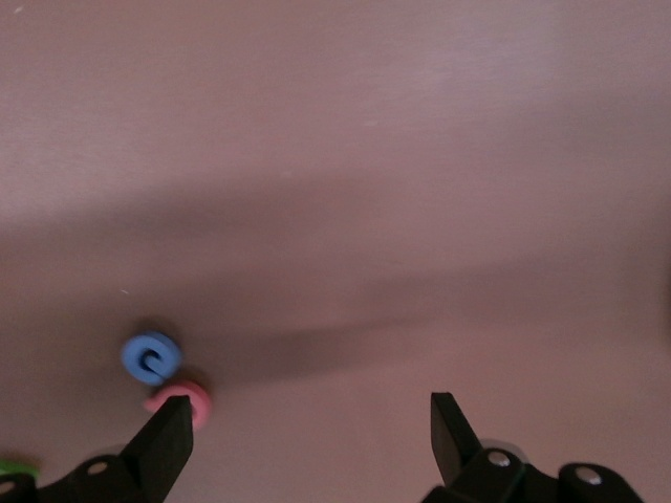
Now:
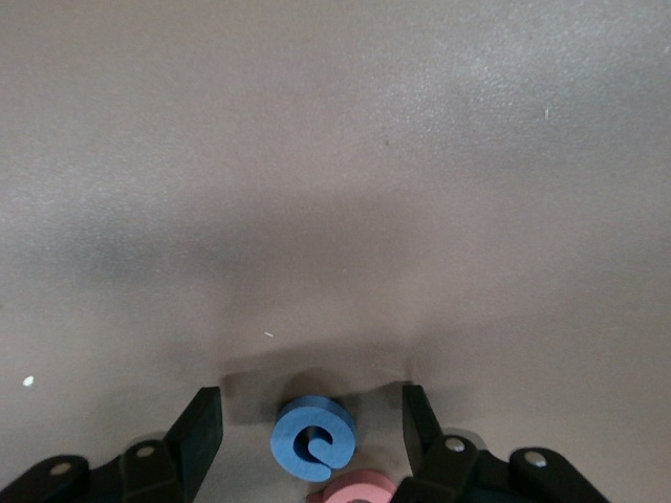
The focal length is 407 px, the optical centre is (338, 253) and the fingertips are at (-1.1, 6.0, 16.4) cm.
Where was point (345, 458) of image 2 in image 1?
[169, 370]
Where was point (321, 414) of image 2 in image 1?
[154, 342]
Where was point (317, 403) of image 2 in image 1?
[153, 335]
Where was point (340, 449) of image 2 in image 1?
[165, 364]
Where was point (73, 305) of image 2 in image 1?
out of view
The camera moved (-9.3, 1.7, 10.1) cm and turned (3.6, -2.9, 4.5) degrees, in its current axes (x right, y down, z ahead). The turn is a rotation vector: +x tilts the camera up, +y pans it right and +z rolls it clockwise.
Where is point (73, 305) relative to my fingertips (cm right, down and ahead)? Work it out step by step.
In image 1: out of view, so can't triangulate
Estimated depth ≈ 15.2 cm
Right of the camera = (x − centre x) × depth / focal length = (73 − 338) × 15.2 / 407 = -9.9 cm
Down from the camera = (y − centre y) × depth / focal length = (305 − 253) × 15.2 / 407 = 1.9 cm
Offset = (right, down, depth) − fingertips = (-9.9, 1.9, 15.2) − (-1.1, 6.0, 16.4) = (-8.8, -4.1, -1.2) cm
Would the fingertips close on that exact spot? no
